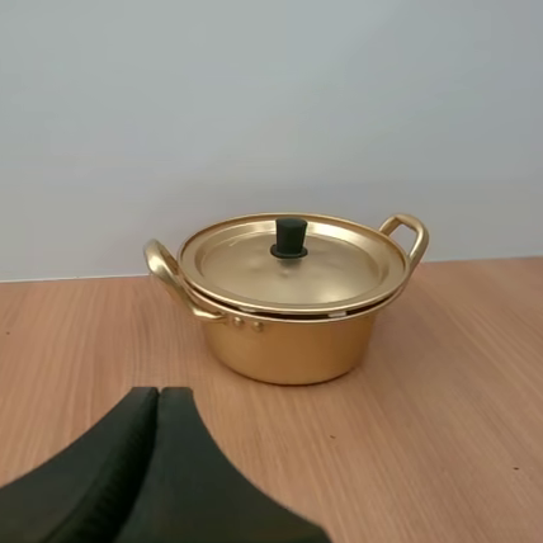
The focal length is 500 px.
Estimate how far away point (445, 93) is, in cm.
44.4
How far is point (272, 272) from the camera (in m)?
0.344
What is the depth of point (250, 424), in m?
0.319
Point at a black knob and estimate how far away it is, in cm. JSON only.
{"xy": [291, 239], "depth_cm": 35.6}
